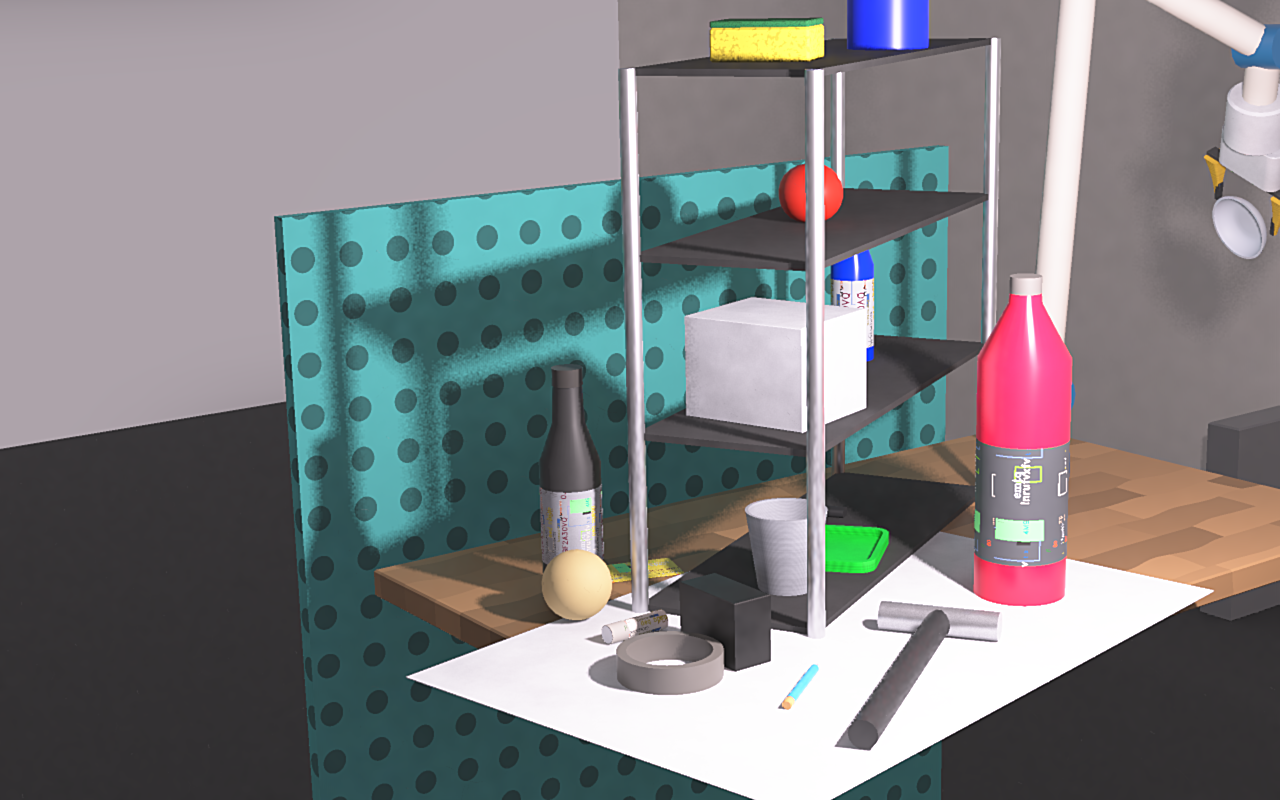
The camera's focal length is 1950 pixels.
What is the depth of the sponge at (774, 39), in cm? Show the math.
Physical size ≈ 10.4 cm
Endpoints: (710, 40), (823, 39)
Size in the image = √((823 - 710)² + (40 - 39)²) = 113 px
Distance from the camera = focal length · physical size / size in the image = 1950 · 10.4 / 113 = 179.5 cm
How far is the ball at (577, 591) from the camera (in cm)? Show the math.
Physical size ≈ 6.5 cm
Endpoints: (577, 549), (577, 619)
Size in the image = 619 - 549 = 70 px
Distance from the camera = focal length · physical size / size in the image = 1950 · 6.5 / 70 = 181.1 cm
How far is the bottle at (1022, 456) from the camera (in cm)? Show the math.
Physical size ≈ 31.6 cm
Endpoints: (1019, 606), (1026, 273)
Size in the image = √((1026 - 1019)² + (606 - 273)²) = 333 px
Distance from the camera = focal length · physical size / size in the image = 1950 · 31.6 / 333 = 185.0 cm
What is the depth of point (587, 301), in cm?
229.1
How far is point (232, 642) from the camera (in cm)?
424.1
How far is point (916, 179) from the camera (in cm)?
256.6
